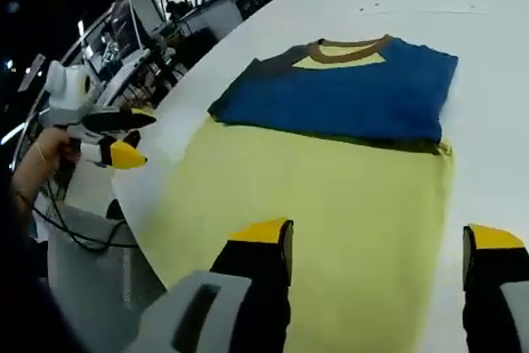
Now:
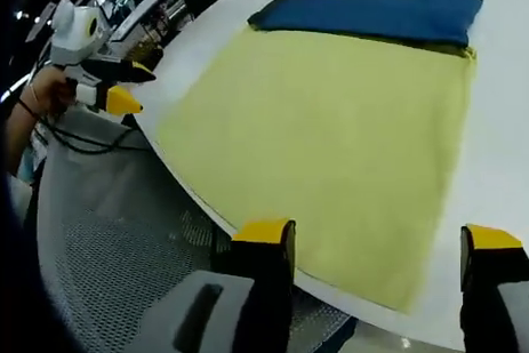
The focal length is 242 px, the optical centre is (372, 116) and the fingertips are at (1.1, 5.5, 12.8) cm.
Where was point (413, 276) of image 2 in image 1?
out of view
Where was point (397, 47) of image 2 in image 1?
[362, 148]
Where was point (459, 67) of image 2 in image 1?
[433, 172]
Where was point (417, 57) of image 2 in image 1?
[383, 163]
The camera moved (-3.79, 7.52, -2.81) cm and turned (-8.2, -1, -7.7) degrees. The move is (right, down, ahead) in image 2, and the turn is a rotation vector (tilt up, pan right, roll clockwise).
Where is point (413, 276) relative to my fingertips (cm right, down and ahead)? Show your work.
Same point in image 1: out of view, so can't triangulate
Depth by eye ≈ 12.8 cm
Right of the camera ≈ 2.6 cm
Down from the camera ≈ 10.3 cm
Offset = (right, down, depth) - fingertips = (2.6, 10.3, 12.8) - (1.1, 5.5, 12.8) = (1.5, 4.8, 0.0) cm
If I closed now, would that point be between the fingertips? no
